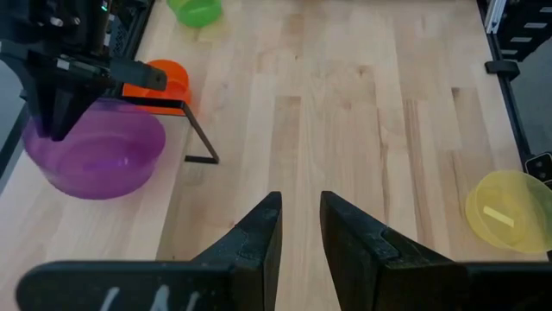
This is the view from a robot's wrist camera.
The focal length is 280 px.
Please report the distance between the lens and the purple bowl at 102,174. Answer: ~25.4cm
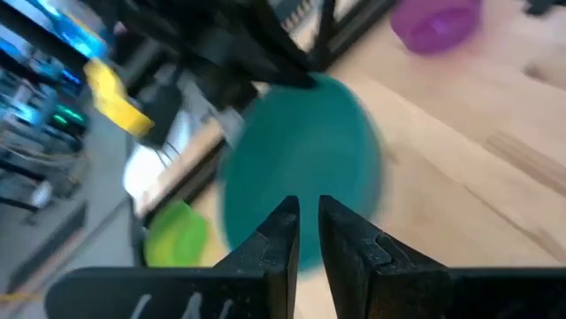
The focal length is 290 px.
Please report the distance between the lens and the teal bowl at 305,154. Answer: ~24.2cm
